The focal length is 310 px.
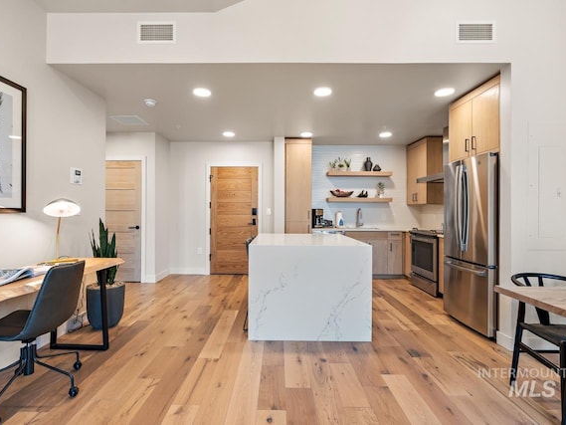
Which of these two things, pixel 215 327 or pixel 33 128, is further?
pixel 215 327

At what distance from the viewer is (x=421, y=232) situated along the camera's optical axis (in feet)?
15.3

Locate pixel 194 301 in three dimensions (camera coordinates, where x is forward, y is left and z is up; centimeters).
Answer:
(387, 111, -111)

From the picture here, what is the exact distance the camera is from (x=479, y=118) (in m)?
2.95

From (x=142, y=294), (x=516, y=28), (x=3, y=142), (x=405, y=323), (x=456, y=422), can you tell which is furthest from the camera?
(x=142, y=294)

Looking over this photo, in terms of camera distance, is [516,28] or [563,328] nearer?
[563,328]

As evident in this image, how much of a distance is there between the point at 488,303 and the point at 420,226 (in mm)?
3079

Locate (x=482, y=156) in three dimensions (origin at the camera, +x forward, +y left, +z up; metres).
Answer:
(2.76, -1.74, 0.48)

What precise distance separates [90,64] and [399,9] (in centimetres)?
257

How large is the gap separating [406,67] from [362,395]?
2.46 metres

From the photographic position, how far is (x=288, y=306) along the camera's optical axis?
106 inches

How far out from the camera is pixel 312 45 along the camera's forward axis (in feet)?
8.30

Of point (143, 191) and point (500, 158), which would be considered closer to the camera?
point (500, 158)

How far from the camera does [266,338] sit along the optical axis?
2682 mm

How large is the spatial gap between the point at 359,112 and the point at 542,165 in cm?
190

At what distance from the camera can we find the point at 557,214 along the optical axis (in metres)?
2.59

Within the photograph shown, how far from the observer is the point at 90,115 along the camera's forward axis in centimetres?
309

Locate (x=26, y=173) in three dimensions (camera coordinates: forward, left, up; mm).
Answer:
(2333, 1968, 297)

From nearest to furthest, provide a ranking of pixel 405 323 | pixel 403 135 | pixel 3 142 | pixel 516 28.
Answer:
1. pixel 3 142
2. pixel 516 28
3. pixel 405 323
4. pixel 403 135

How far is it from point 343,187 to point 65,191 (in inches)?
169

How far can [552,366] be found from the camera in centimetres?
168

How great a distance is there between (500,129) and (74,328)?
4234mm

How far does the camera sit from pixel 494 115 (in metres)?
2.76
